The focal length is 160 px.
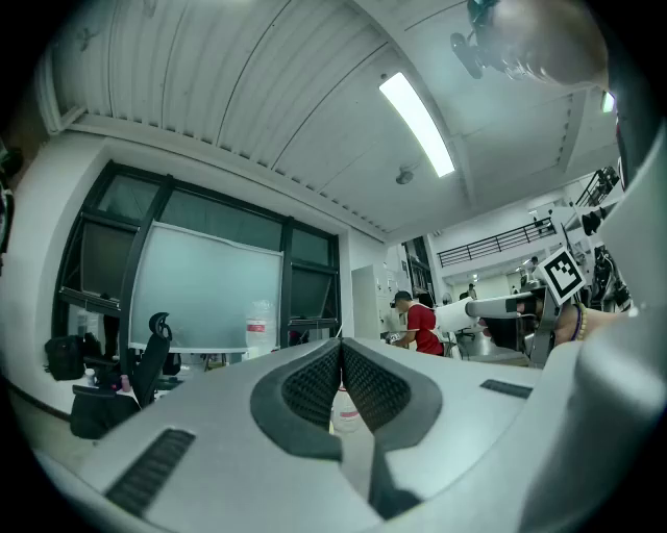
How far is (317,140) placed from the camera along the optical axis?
1418 millimetres

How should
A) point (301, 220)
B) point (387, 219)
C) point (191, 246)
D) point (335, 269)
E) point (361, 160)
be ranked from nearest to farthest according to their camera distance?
point (191, 246) < point (361, 160) < point (301, 220) < point (335, 269) < point (387, 219)

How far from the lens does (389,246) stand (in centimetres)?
351.6

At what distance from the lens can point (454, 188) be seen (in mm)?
2008

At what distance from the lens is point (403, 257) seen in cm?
418.4

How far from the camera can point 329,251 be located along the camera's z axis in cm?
286.9

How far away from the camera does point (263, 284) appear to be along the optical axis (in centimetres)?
183.4

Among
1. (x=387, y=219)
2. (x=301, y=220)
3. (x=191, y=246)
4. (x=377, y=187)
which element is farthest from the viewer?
(x=387, y=219)

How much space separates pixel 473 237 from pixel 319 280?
8352mm

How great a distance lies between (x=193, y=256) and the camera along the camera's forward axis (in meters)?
1.33

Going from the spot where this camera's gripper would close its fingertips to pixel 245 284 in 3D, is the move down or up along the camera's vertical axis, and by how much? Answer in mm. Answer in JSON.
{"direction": "down", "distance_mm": 194}

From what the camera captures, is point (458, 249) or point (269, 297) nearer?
point (269, 297)

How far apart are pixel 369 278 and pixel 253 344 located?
160.4 centimetres

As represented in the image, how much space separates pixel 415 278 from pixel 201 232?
19.985 ft

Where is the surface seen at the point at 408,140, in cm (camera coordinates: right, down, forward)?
(80.1, -136.4, 137.6)

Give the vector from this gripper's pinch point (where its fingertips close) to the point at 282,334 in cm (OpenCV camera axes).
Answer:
(-62.9, 79.8, 162.3)

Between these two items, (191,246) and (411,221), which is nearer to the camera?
(191,246)

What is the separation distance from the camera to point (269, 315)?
1.22 meters

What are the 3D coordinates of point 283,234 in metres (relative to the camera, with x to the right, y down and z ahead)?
(-0.745, -0.422, 2.215)

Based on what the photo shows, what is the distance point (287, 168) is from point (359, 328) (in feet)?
7.69

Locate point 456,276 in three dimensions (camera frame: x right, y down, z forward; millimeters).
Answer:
(6474, 684, 7140)

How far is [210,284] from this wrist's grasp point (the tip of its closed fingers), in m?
1.86

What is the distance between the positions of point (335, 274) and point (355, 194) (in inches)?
52.01

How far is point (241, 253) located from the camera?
1723mm

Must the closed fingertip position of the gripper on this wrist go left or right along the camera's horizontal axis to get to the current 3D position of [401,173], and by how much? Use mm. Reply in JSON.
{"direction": "right", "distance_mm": 705}

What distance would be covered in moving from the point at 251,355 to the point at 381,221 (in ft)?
9.72

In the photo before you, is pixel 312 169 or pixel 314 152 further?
pixel 312 169
